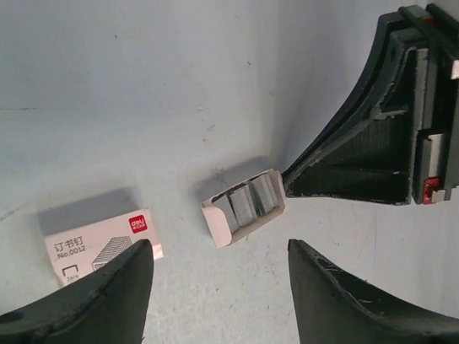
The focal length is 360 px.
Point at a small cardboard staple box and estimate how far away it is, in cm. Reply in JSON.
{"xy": [240, 210], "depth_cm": 23.6}
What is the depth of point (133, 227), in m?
0.193
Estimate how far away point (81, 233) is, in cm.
18.0
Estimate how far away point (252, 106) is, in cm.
24.7
